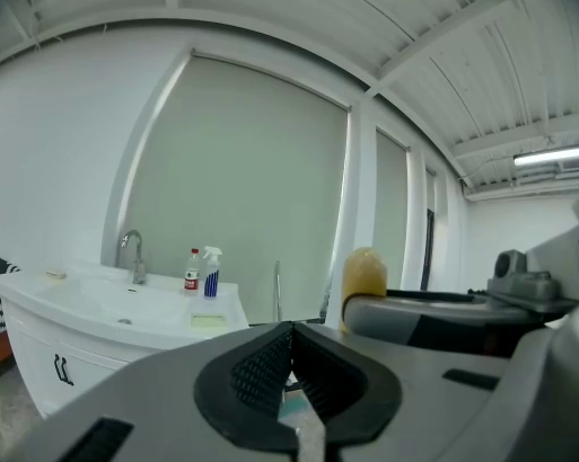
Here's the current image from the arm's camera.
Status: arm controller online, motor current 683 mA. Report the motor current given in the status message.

683 mA

What is the depth value of the spot at pixel (304, 212), in cm?

130 centimetres.

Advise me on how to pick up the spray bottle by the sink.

Grip it around the body and keep it upright, taking care not to squeeze the trigger.

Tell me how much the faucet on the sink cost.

Can't tell from the photo.

Is the spot at pixel (316, 246) at a shallower depth than the point located at (207, 320)?

No.

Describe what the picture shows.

A wide-angle view past a dark gripper shows a white sink cabinet with a faucet and bottles on it, tall windows covered by pale blinds, and a white ceiling with beams.

